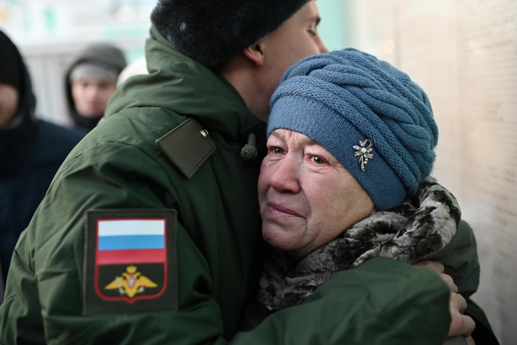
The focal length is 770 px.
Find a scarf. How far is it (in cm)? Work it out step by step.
Location: (364, 245)
Edges: (257, 297), (458, 205)
Apparent size = sqrt((458 - 257)^2 + (297 - 205)^2) = 221 px
Physical size ≈ 27.8 cm
Distance = focal length * physical size / apparent size = 770 * 27.8 / 221 = 96.9 cm
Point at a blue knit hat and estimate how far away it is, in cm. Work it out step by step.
Location: (361, 119)
Edges: (290, 68), (429, 172)
Apparent size = sqrt((429 - 290)^2 + (172 - 68)^2) = 174 px
Physical size ≈ 22.0 cm
Distance = focal length * physical size / apparent size = 770 * 22.0 / 174 = 97.4 cm
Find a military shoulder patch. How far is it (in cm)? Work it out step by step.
Location: (129, 261)
Edges: (120, 312), (139, 210)
Apparent size = sqrt((139 - 120)^2 + (312 - 210)^2) = 104 px
Physical size ≈ 11.4 cm
Distance = focal length * physical size / apparent size = 770 * 11.4 / 104 = 84.4 cm
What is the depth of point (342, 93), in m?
0.961
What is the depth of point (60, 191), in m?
0.875
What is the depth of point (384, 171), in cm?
97.4
